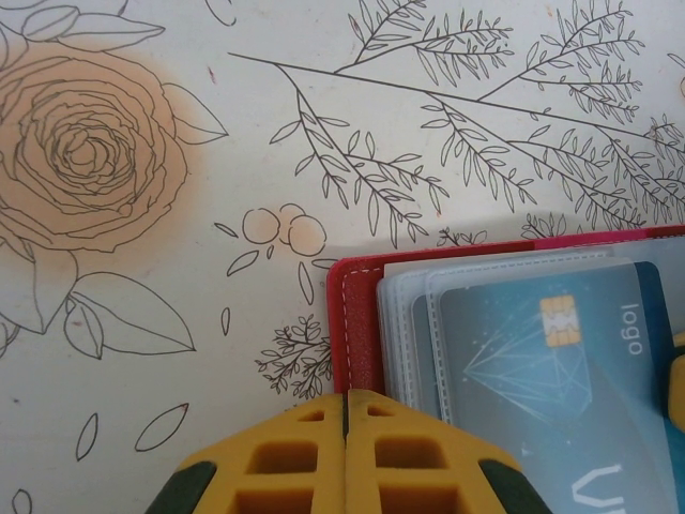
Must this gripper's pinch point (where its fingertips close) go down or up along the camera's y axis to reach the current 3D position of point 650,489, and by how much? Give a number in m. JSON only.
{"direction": "down", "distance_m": 0.023}

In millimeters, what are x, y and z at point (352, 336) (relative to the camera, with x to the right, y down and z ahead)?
(3, 18, 96)

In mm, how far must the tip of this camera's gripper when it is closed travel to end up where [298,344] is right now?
19

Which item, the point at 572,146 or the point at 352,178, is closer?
the point at 352,178

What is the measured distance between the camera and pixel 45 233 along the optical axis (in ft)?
0.26

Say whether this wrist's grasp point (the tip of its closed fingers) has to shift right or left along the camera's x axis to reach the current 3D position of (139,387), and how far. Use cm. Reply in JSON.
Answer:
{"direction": "left", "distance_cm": 4.2}

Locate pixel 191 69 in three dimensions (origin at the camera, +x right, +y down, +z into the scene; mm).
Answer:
(-32, -40, 90)

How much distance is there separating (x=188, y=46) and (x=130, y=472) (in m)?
0.09

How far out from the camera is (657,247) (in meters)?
0.12

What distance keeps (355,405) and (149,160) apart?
65 mm

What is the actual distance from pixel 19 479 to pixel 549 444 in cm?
11.3

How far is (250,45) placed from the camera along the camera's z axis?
0.09 m

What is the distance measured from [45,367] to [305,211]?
0.06 m

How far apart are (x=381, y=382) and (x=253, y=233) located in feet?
0.15

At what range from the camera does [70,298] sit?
0.08m

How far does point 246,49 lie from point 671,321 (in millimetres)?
133

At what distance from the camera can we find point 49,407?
8.0 centimetres

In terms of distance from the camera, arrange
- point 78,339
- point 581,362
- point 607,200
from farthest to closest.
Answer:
point 607,200 > point 581,362 > point 78,339

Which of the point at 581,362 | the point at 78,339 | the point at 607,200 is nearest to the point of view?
the point at 78,339

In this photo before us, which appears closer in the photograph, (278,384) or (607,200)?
(278,384)

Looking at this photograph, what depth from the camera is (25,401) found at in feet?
0.26

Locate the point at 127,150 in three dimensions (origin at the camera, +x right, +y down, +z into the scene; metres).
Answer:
(-0.043, -0.022, 0.085)

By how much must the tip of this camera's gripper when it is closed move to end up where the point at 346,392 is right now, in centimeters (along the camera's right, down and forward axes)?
(0.0, -0.4, 0.1)

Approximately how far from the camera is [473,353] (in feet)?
0.32

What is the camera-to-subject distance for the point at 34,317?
0.08 metres

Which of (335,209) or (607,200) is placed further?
(607,200)

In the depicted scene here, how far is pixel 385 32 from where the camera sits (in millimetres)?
105
